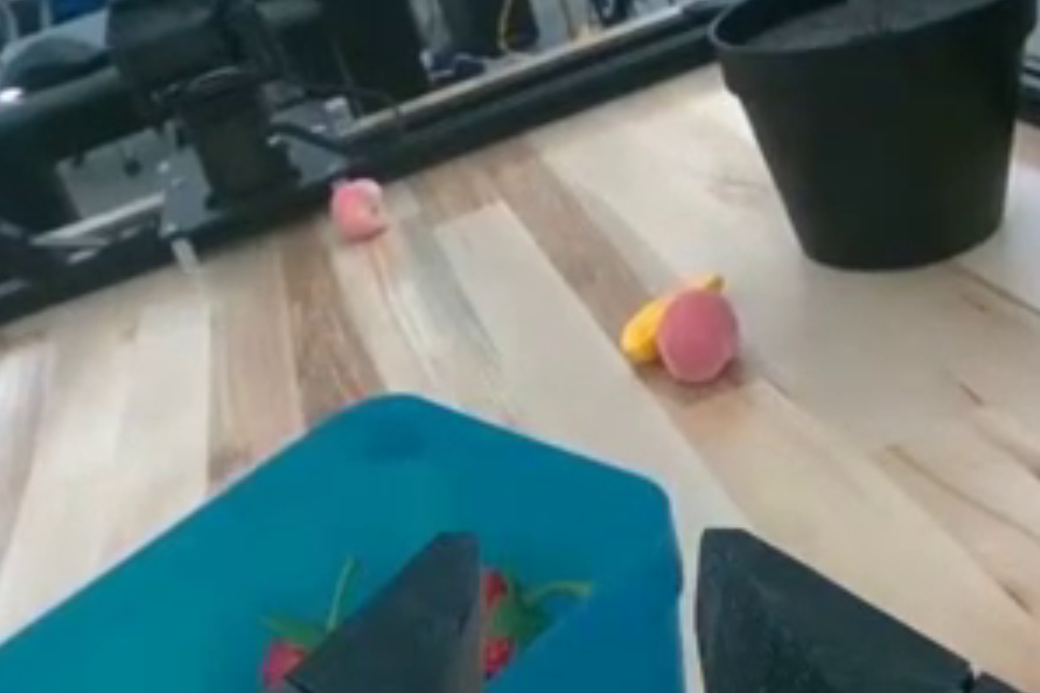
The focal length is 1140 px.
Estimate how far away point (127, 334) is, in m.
0.647
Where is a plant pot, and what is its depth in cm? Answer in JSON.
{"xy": [880, 110], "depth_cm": 40.9}
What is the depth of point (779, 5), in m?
0.487
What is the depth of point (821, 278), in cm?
46.5
